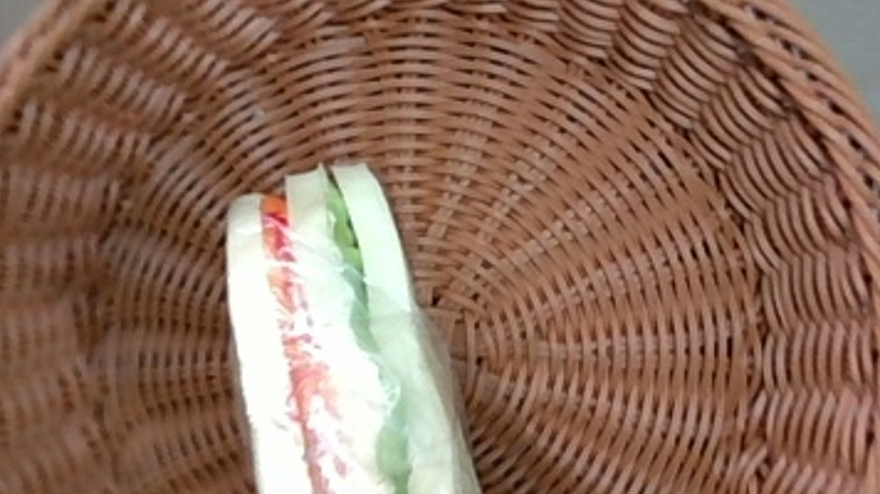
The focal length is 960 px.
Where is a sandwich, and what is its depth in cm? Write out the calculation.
Location: (352, 426)
Edge pixels: (253, 450), (458, 420)
Size in pixels = sqrt((458 - 253)^2 + (450 - 420)^2) = 207 px
Actual size: about 5.1 cm
Distance = focal length * actual size / size in pixels = 960 * 5.1 / 207 = 23.7 cm
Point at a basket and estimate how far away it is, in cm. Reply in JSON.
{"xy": [646, 149], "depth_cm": 30.6}
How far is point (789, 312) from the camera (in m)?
0.295
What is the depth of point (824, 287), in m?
0.280
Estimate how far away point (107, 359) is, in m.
0.322
